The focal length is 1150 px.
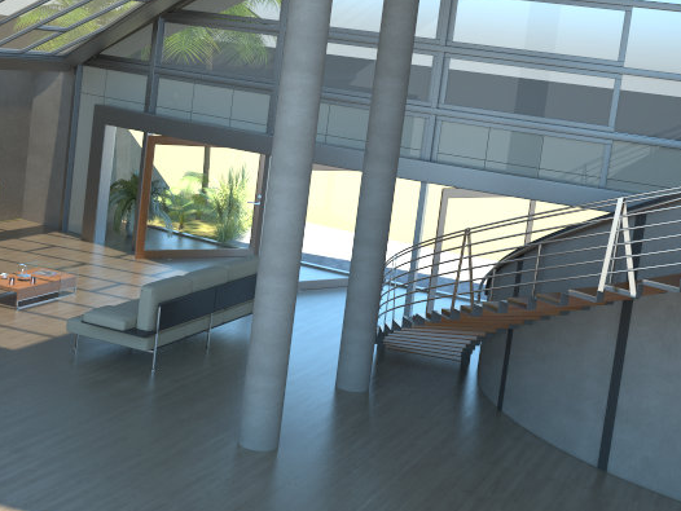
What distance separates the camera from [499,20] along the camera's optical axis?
51.2 ft

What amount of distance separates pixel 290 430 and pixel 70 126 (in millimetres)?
9970

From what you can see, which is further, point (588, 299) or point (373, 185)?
point (373, 185)

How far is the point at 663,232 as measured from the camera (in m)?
10.6

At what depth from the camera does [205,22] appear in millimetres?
17620

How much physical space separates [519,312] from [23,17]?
8.84 metres

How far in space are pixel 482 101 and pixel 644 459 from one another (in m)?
6.46

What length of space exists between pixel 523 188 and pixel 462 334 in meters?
3.51

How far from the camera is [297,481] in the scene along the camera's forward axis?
9988 mm

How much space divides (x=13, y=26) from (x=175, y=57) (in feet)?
9.29

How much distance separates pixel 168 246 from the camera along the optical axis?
1851 centimetres

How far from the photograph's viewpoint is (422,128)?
16217 millimetres

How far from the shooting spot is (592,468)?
36.9 feet

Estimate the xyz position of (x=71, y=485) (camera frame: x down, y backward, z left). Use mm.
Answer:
(1835, -9315, 2147)

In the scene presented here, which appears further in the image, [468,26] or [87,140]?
[87,140]

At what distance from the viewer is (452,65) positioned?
1594 centimetres

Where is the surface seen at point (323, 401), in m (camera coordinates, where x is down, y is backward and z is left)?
(1.54, -12.25, 0.18)

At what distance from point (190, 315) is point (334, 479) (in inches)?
144

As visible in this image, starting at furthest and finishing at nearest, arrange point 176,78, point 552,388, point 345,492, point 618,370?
1. point 176,78
2. point 552,388
3. point 618,370
4. point 345,492

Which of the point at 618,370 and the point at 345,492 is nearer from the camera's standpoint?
the point at 345,492

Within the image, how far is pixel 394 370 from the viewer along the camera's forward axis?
13.7 m

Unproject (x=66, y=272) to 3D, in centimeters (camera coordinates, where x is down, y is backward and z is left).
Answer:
(22, -1514, 360)

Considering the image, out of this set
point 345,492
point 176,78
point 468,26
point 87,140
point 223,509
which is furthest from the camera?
point 87,140
